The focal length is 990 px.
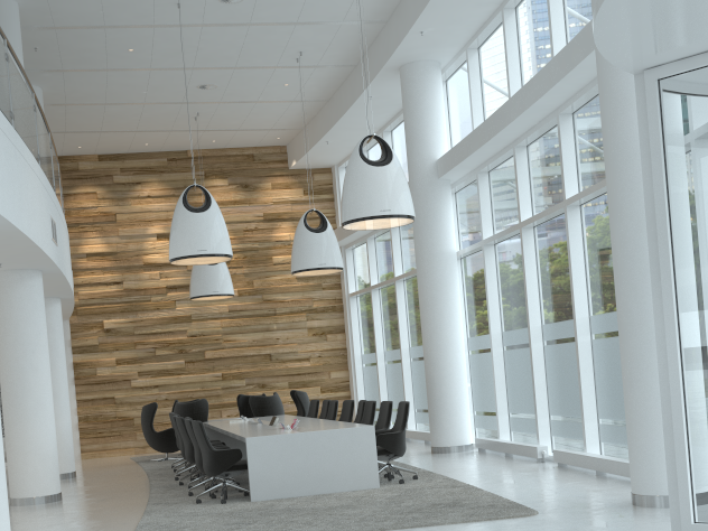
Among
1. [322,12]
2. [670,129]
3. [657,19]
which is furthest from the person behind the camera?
[322,12]

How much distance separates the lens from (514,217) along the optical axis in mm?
14268

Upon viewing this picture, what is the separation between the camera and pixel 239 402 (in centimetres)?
2068

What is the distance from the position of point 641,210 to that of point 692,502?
3.00 metres

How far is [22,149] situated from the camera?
1087 centimetres

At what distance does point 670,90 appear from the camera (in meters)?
6.53

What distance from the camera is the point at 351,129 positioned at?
19935mm

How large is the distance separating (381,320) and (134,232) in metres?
5.87

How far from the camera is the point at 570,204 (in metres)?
11.9

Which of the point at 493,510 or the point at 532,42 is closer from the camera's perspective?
the point at 493,510

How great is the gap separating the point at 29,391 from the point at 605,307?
7344 mm

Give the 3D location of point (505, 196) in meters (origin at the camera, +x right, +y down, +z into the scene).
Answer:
(2.18, -0.97, 14.59)

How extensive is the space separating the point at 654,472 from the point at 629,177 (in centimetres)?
250

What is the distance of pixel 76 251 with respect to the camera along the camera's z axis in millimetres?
21929

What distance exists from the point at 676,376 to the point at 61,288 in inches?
450

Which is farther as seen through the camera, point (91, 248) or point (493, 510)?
point (91, 248)

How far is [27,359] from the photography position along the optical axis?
1288 cm

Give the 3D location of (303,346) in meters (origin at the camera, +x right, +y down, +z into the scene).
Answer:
(-1.17, 1.85, 22.64)

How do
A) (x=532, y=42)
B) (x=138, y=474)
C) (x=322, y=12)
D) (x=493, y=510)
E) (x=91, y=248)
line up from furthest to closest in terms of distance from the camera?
1. (x=91, y=248)
2. (x=138, y=474)
3. (x=322, y=12)
4. (x=532, y=42)
5. (x=493, y=510)

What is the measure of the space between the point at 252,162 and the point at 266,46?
6.70 meters

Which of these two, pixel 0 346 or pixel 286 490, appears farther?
pixel 0 346

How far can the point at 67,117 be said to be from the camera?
19236 millimetres

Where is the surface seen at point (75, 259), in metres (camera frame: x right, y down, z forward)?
(-6.14, -0.13, 21.94)
